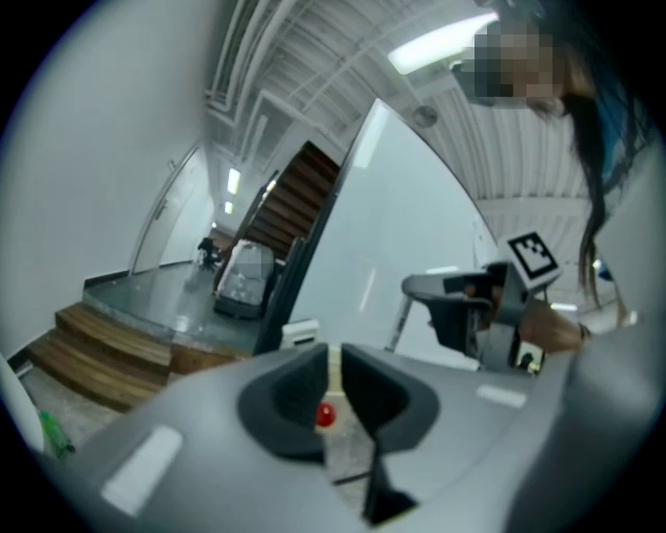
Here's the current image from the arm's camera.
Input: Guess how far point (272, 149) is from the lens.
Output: 6.1 ft
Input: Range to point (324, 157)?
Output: 5.6 ft
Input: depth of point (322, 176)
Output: 6.7 ft
